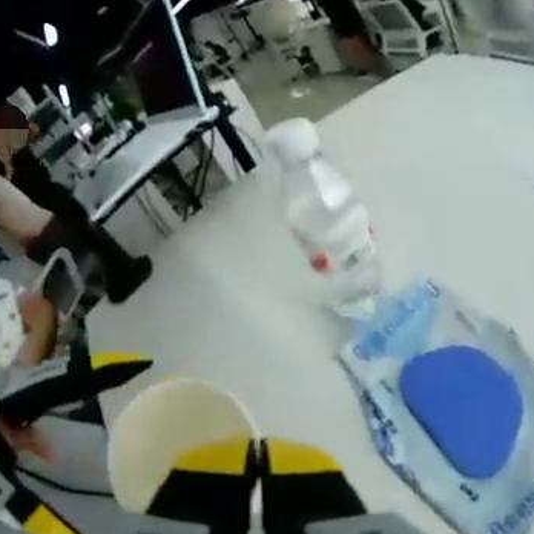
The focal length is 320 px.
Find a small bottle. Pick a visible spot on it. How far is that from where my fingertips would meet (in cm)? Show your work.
Where the fingertips would meet: pixel (279, 428), depth ≈ 12.8 cm
Small bottle: pixel (327, 220), depth ≈ 20.7 cm
Ahead = object depth - fingertip depth = 20.7 - 12.8 = 7.9 cm
Right of the fingertips ≈ 3.9 cm
Down from the fingertips ≈ -10.7 cm
Distance = sqrt(ahead^2 + right^2 + down^2) = sqrt(7.9^2 + 3.9^2 + (-10.7)^2) = 13.9 cm
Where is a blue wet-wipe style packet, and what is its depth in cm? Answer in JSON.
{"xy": [419, 324], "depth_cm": 23.5}
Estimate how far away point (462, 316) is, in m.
0.22
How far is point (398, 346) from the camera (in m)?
0.24
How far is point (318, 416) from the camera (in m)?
0.24
